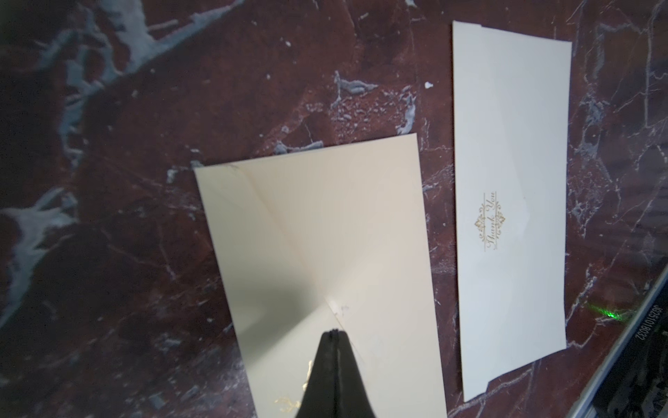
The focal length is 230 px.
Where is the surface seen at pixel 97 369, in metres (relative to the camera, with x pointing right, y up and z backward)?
(-0.091, -0.058, -0.090)

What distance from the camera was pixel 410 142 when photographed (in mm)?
128

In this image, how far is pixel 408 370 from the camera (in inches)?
5.55

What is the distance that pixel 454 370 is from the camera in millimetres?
156

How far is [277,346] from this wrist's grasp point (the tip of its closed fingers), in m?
0.03

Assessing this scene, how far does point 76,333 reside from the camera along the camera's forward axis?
0.09 meters

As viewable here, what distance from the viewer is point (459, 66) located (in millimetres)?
136

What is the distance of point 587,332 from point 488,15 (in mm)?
265

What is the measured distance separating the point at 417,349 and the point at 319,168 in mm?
118

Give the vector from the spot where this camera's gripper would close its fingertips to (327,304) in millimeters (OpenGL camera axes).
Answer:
(-3, 5, -24)

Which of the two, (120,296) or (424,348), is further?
(424,348)

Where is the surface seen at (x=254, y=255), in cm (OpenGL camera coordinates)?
(-3.5, -2.0, -10.6)

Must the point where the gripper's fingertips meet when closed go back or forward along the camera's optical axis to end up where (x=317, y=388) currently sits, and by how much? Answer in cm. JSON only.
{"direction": "back", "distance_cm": 3.0}

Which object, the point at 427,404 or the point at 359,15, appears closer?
the point at 359,15

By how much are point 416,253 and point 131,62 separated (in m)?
0.15

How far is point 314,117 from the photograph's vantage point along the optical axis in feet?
0.36

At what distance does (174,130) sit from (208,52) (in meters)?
0.03

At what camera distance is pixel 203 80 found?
0.309 ft

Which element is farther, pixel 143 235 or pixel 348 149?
pixel 348 149

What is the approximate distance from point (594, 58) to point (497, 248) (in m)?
0.17

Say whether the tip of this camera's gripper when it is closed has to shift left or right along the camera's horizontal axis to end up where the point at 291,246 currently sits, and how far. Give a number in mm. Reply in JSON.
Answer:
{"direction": "left", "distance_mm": 20}

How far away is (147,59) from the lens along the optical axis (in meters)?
0.09

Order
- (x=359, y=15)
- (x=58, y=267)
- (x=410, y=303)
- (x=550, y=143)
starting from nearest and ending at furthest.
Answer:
(x=58, y=267)
(x=359, y=15)
(x=410, y=303)
(x=550, y=143)

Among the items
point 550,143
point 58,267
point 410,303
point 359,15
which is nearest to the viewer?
point 58,267

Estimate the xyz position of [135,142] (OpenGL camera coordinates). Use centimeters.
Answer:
(-7.5, 2.3, -8.8)

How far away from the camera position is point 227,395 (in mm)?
107

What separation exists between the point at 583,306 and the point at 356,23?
283 millimetres
